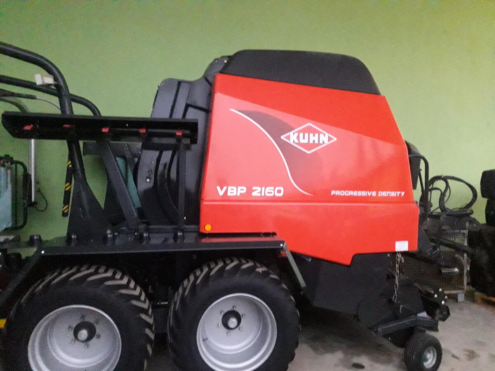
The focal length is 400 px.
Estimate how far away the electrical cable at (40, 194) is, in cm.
472.0
